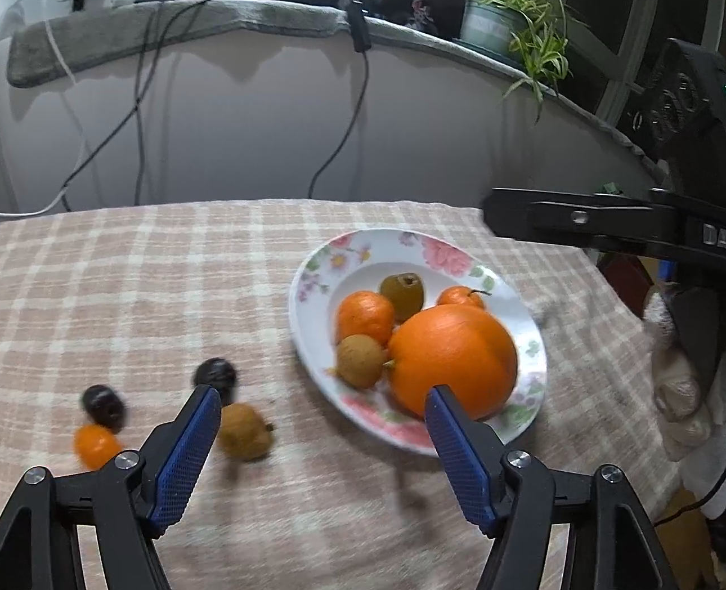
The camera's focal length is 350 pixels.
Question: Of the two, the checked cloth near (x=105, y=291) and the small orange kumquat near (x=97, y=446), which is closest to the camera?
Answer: small orange kumquat

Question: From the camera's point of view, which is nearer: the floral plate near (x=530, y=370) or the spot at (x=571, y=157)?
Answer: floral plate near (x=530, y=370)

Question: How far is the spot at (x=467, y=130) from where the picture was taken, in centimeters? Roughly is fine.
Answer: 50

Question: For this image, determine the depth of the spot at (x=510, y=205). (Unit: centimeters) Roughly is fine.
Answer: 12

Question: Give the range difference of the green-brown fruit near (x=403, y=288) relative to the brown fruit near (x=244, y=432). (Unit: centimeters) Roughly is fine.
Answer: 8

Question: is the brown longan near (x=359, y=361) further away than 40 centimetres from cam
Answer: No

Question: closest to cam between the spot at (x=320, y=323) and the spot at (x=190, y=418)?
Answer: spot at (x=190, y=418)

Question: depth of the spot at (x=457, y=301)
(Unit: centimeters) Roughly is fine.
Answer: 23

